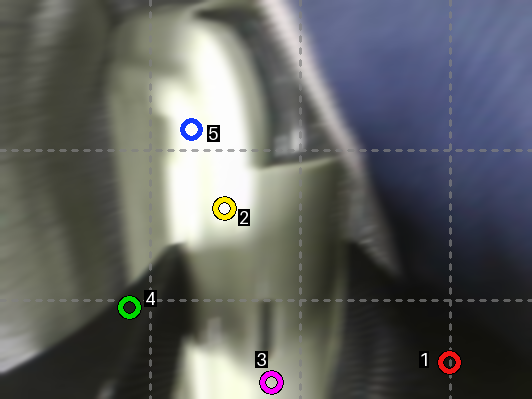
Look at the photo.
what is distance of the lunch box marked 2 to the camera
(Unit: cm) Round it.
10 cm.
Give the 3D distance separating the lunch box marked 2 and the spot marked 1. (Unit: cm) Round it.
5 cm.
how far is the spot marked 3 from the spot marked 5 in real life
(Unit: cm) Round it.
7 cm.
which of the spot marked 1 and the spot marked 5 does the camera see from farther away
The spot marked 5.
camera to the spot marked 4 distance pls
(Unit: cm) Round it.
8 cm.
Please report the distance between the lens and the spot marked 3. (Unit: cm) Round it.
11 cm.
